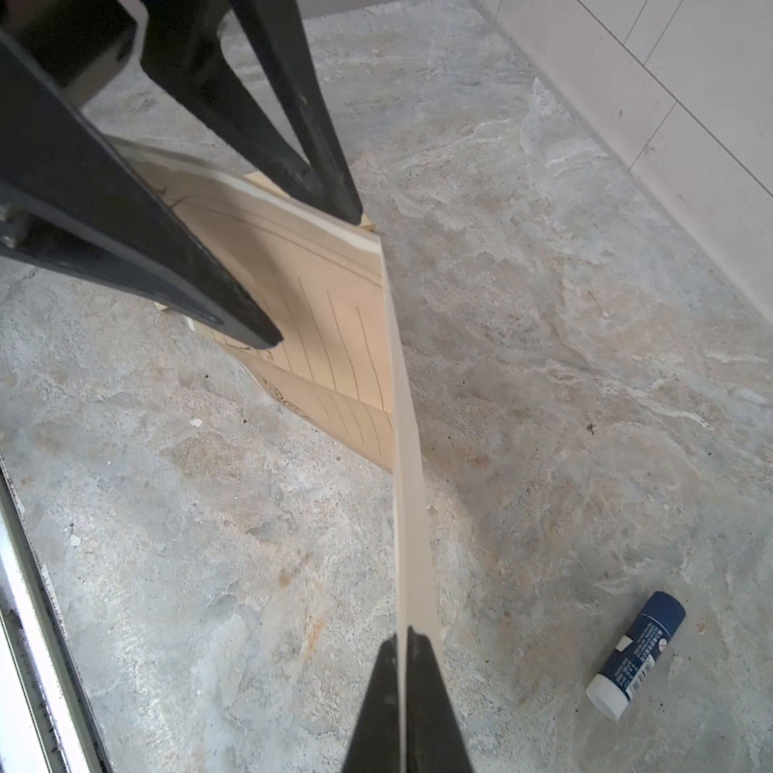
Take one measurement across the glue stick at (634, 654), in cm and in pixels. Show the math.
Physical size ~ 10.0 cm
Edges: (599, 709), (672, 596)
Apparent size = sqrt((672 - 599)**2 + (709 - 596)**2) = 135 px
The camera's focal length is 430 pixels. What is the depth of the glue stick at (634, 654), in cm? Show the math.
Depth = focal length * physical size / apparent size = 430 * 10.0 / 135 = 31.9 cm
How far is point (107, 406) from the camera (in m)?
0.346
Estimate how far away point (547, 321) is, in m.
0.447
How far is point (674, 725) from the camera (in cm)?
33.0
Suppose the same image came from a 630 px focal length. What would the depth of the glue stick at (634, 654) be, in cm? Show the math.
Depth = focal length * physical size / apparent size = 630 * 10.0 / 135 = 46.7 cm
